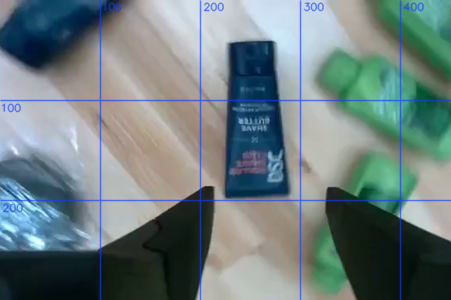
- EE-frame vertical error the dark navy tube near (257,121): 16 millimetres up.
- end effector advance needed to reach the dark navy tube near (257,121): 61 millimetres.
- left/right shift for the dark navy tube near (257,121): 4 millimetres to the left.
